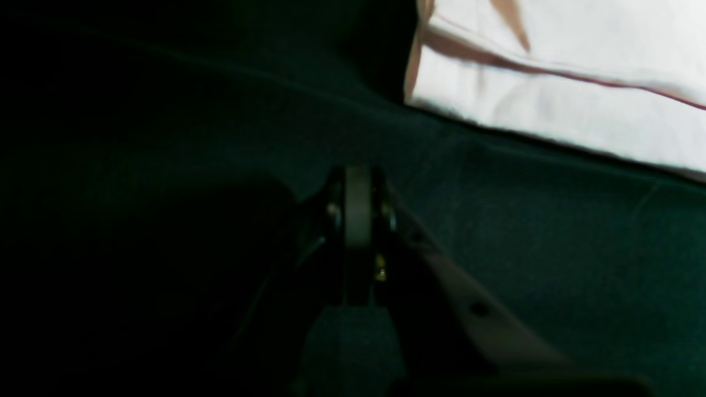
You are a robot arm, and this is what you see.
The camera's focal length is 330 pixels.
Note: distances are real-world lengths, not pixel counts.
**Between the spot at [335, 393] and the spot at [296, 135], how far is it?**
I'd say 4.3 inches.

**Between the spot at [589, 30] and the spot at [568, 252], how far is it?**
I'd say 4.5 inches.

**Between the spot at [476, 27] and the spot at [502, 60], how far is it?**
I'd say 0.8 inches.

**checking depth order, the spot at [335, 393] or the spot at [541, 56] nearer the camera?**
The spot at [335, 393] is closest.

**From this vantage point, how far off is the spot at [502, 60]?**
It's about 6.1 inches away.

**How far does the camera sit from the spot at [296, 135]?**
Roughly 5.7 inches from the viewpoint.

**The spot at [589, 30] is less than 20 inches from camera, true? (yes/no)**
Yes.

